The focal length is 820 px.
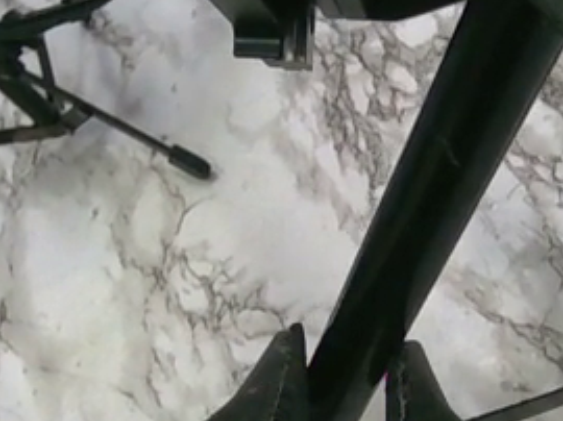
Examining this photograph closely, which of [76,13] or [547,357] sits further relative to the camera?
[76,13]

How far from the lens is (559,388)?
0.29 meters

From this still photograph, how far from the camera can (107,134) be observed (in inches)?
18.81

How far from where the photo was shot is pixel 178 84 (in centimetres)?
47.4

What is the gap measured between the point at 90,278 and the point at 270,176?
0.11 metres

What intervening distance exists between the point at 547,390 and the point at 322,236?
128 millimetres

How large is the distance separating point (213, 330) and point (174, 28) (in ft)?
0.68

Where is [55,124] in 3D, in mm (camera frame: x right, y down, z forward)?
(-124, -47, 475)

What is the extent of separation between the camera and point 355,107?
16.15 inches

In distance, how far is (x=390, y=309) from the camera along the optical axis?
133 mm

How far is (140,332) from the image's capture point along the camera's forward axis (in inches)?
15.61

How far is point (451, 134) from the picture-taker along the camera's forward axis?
119 mm

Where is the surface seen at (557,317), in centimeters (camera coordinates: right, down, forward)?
(10.9, 4.2, 31.0)

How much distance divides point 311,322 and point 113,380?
0.10 meters

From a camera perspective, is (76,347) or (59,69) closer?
(76,347)

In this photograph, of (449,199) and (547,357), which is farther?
(547,357)

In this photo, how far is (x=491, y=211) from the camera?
347mm

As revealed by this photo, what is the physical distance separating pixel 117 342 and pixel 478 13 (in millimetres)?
320

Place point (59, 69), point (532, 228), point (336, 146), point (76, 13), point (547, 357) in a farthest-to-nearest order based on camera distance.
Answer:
point (59, 69) > point (76, 13) > point (336, 146) > point (532, 228) > point (547, 357)

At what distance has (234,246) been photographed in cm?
39.8

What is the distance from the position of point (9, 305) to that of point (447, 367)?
0.790 ft

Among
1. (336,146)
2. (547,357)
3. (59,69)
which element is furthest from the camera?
(59,69)

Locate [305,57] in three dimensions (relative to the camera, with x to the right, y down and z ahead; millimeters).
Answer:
(6, -33, 178)
